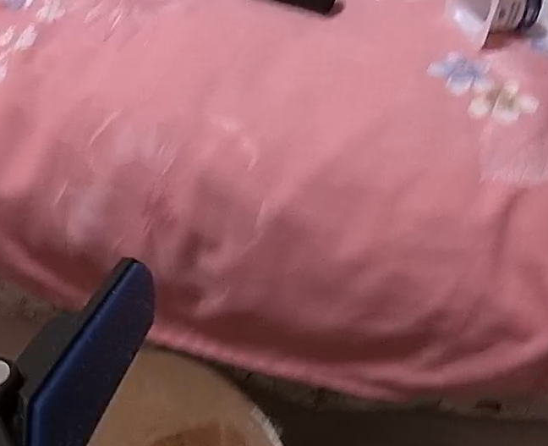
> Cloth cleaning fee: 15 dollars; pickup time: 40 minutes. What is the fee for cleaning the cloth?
15 dollars.
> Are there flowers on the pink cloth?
Yes, there are.
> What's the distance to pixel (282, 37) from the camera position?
That's 15.3 in.
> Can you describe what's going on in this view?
A pink cloth with pale flower designs fills most of the view, looking a bit rumpled. A dark blue and black gripper finger reaches in from the lower left, above a round tan object at the bottom. Parts of a black object and a white and dark blue item show at the top edge.
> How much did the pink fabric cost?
The photo doesn't show what the pink fabric cost, so I can't tell.
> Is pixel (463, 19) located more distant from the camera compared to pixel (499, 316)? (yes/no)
yes
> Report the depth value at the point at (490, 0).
Approximately 14.0 in.
